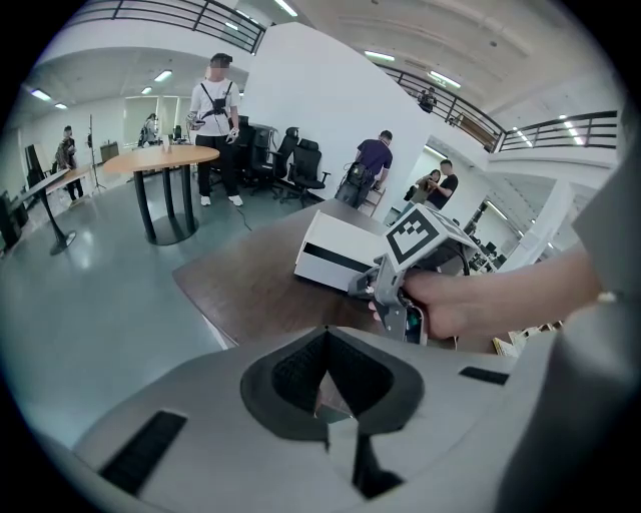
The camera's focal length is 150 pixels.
The spot at (332, 192) has a depth from the camera of 9.0 ft.
The z-distance from the camera to the spot at (348, 190) is 6.0 ft.
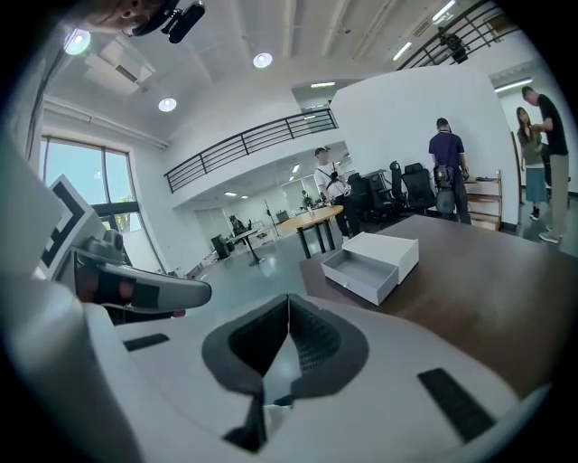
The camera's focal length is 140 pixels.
The spot at (305, 269) has a depth from the camera of 2.1 ft.
The z-distance from the camera to the spot at (382, 180) is 8.6 ft.
